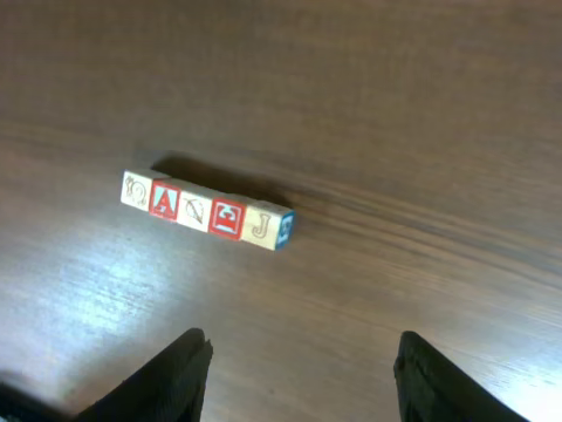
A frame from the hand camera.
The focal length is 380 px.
> i need the depth for pixel (x=109, y=353)
Give it in m. Round it.
Approx. 0.42 meters.
> If I drew a straight line from pixel (x=109, y=353) to pixel (x=197, y=269), how long would it be, in m? Round it.
Approx. 0.16 meters.
> What's the z-distance of pixel (x=480, y=293) from the camera, in m? Round it.
Approx. 0.28 meters.
